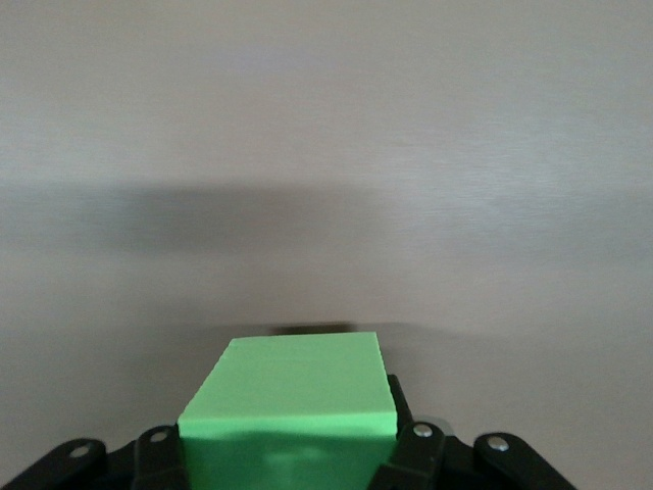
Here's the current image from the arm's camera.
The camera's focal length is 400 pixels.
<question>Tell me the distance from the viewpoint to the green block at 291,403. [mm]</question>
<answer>Approx. 112 mm.</answer>
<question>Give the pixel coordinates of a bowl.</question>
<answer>No bowl visible.</answer>
